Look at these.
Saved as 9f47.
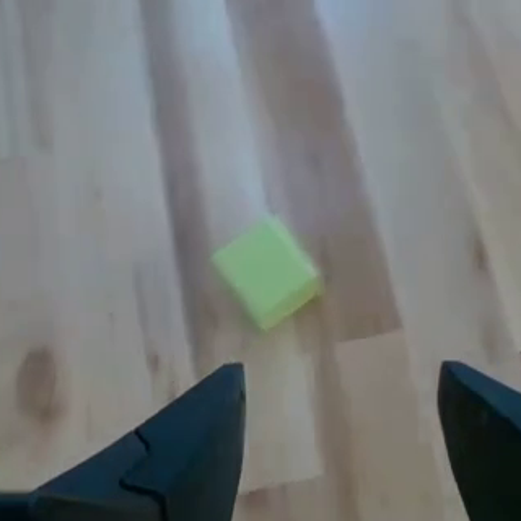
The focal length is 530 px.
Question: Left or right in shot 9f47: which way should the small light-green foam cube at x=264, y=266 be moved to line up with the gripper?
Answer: right

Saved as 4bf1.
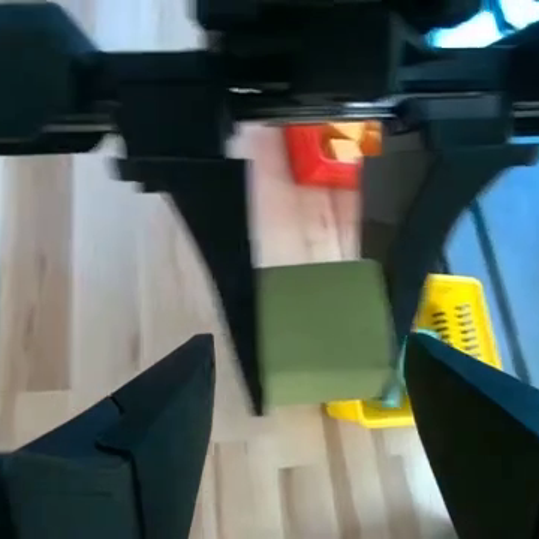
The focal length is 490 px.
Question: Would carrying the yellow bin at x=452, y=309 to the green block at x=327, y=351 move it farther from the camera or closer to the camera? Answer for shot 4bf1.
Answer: closer

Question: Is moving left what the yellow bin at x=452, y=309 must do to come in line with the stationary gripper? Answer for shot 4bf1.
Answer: Yes.

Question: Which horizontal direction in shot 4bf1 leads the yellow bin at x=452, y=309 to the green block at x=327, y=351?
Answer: left

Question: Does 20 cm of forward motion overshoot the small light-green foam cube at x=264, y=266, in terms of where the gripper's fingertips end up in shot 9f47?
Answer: Yes.

